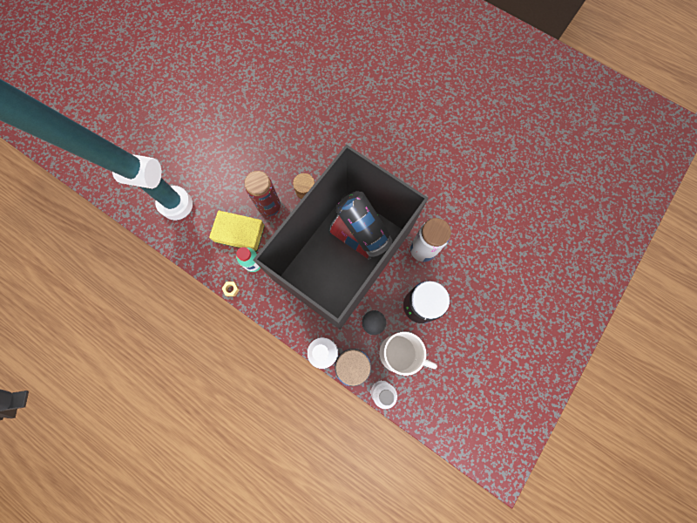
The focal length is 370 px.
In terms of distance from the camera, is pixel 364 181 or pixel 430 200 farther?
pixel 430 200

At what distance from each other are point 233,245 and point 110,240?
133.1 cm

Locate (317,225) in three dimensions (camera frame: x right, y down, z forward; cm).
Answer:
(-7.7, -8.9, 92.4)

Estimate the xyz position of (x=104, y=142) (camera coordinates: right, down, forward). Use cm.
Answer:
(-42.0, -20.4, 64.1)

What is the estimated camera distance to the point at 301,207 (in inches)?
29.35

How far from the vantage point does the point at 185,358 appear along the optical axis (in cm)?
175.0

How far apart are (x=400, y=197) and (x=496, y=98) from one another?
19.74 inches

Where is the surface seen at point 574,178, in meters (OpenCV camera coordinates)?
(0.598, -0.220, 0.988)

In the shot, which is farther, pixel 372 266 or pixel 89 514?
pixel 89 514

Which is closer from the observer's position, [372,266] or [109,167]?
[109,167]

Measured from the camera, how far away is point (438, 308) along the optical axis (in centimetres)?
78.7

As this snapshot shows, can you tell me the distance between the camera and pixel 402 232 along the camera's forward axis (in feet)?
2.353

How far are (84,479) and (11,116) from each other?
1768 millimetres

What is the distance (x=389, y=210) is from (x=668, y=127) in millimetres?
829

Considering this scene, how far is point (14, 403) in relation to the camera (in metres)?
0.512

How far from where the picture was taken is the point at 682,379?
174.6 centimetres

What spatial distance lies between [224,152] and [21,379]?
1.615 metres

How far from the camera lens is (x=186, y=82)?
1.047 metres

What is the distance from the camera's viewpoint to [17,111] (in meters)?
0.481

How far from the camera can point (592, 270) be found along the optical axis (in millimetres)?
929

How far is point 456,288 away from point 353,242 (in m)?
0.280

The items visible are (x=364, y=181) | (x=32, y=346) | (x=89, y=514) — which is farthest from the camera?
(x=32, y=346)

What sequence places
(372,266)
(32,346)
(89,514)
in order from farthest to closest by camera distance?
1. (32,346)
2. (89,514)
3. (372,266)
